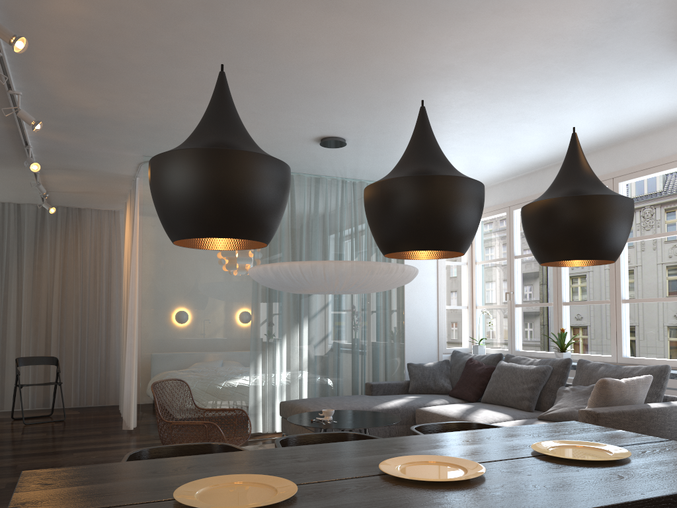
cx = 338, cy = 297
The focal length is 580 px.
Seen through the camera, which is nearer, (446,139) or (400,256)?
(400,256)

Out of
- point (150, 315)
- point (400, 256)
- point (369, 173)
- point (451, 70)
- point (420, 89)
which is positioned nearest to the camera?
point (400, 256)

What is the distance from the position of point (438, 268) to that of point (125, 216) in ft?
13.5

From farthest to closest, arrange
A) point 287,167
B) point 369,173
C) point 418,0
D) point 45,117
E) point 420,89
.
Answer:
1. point 369,173
2. point 45,117
3. point 420,89
4. point 418,0
5. point 287,167

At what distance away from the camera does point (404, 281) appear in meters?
4.85

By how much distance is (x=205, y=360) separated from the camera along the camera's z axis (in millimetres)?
5762

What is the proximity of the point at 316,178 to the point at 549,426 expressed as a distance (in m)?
4.17

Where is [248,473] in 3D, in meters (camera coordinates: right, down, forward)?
(-0.30, 0.59, 1.95)

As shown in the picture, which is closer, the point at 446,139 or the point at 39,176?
the point at 446,139

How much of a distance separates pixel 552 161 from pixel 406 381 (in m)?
2.69

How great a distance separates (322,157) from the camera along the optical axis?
566 cm

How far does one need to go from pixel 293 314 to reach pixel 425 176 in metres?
4.44

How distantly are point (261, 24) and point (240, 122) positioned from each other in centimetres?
174

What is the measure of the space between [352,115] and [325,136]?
0.56 meters

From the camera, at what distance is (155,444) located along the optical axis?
5.54 meters

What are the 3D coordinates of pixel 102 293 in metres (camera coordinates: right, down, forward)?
(-3.29, -0.06, 8.15)

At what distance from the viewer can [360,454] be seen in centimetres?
224

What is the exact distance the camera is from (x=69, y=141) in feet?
17.0

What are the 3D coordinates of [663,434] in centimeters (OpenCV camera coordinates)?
(205, 86, 369)

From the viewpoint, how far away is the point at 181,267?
5.70 metres

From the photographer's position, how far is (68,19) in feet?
10.2

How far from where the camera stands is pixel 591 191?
83.8 inches

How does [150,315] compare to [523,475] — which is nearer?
[523,475]
